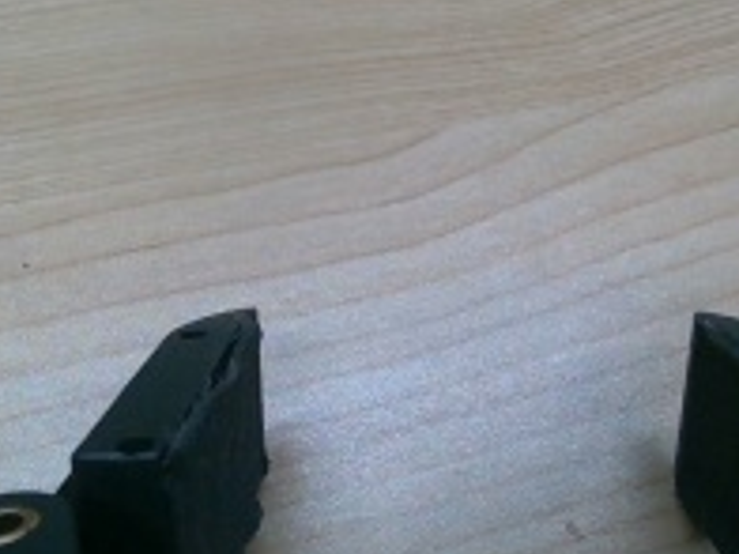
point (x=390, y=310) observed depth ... 123 mm
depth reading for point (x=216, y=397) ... 77 mm
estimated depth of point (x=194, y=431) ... 71 mm
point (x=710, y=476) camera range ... 85 mm
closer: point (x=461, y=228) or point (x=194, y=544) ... Point (x=194, y=544)
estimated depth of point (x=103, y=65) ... 152 mm
